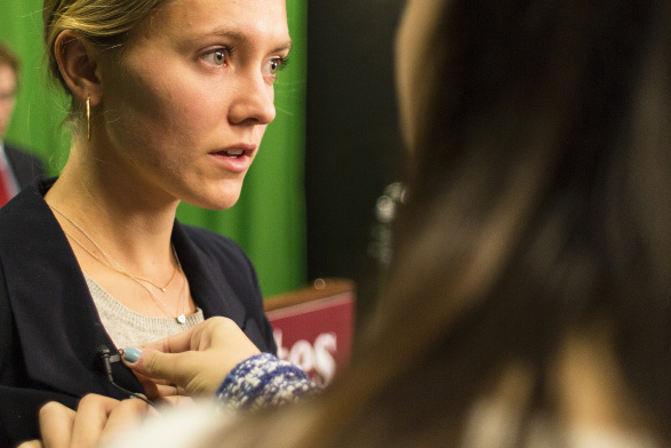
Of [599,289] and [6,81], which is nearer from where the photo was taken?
[599,289]

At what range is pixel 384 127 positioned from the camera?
4.27 m

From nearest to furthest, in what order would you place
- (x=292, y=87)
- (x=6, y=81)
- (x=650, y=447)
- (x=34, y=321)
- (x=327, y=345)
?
(x=650, y=447)
(x=34, y=321)
(x=327, y=345)
(x=6, y=81)
(x=292, y=87)

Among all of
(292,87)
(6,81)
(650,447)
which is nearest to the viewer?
(650,447)

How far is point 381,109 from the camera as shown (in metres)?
4.29

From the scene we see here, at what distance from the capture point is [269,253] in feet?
14.1

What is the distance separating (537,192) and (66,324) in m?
0.62

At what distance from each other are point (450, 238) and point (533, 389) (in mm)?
78

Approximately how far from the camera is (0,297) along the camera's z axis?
857mm

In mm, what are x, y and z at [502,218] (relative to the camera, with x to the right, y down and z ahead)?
(79, -3, 397)

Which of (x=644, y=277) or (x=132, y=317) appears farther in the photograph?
(x=132, y=317)

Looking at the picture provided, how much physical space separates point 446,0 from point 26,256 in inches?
24.8

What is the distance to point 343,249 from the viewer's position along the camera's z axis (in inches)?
178

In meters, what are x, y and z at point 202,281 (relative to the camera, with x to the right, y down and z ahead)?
(-0.18, 0.08, 1.08)

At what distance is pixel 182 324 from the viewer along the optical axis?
39.5 inches

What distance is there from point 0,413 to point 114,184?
31cm

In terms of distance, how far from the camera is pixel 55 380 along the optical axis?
32.3 inches

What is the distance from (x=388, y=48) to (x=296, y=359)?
193 centimetres

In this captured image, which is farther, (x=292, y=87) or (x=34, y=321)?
(x=292, y=87)

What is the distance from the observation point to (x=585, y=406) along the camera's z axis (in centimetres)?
38

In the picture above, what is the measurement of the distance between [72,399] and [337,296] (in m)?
1.29

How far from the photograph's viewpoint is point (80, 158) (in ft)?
3.26

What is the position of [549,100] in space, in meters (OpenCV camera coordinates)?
(0.10, -0.06, 0.40)
